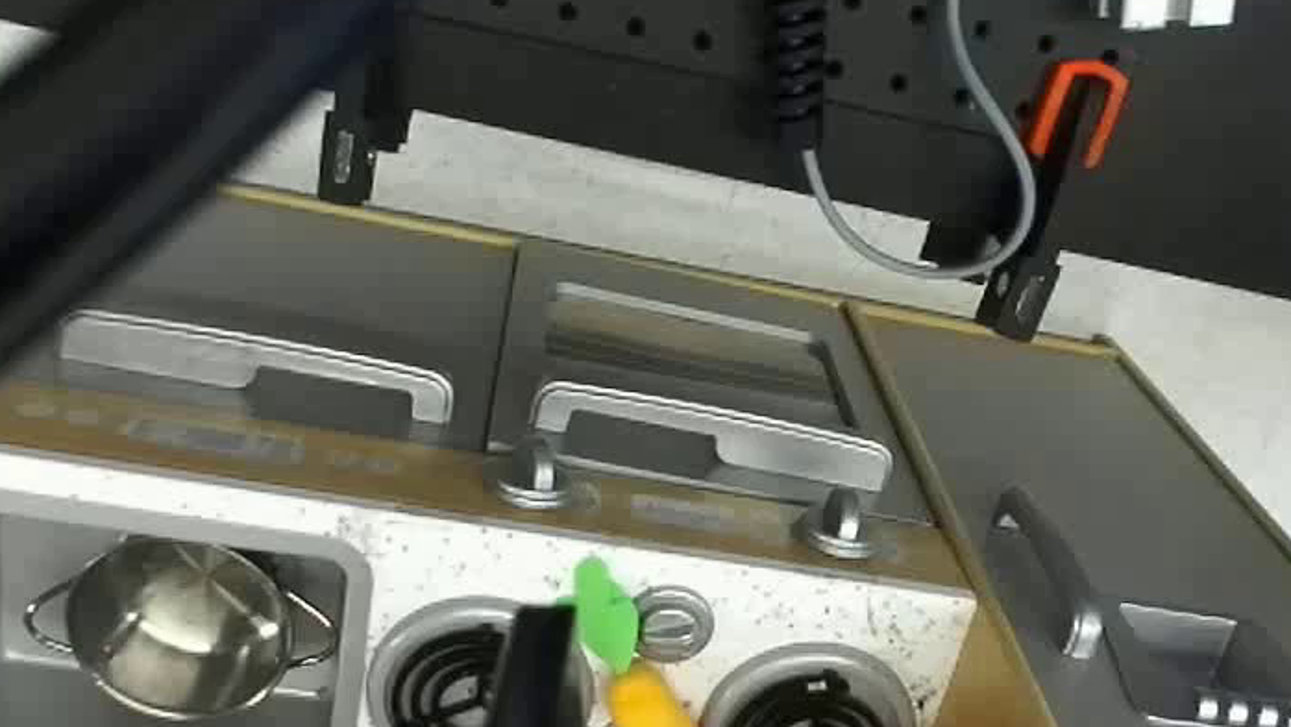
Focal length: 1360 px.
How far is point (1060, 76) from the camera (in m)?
0.50
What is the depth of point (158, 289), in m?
0.95
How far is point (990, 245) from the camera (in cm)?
54.1
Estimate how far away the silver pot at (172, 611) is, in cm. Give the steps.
Actual span: about 12.9 cm
Opposite edges: (93, 562), (269, 693)
Span in the image = sqrt((269 - 93)^2 + (693 - 562)^2) = 219 px
Distance = focal length * actual span / span in the image = 1360 * 12.9 / 219 = 80.1 cm
